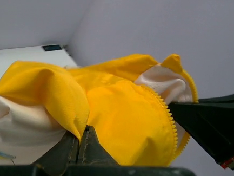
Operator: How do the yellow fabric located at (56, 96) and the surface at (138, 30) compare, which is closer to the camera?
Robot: yellow fabric located at (56, 96)
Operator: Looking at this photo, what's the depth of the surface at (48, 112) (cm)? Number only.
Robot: 13.5
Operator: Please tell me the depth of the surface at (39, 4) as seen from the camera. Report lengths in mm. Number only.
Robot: 747
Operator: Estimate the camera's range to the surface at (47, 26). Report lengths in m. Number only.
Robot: 0.865
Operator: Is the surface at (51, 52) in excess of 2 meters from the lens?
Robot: No.
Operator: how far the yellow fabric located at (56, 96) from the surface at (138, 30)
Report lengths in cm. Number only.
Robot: 78.1
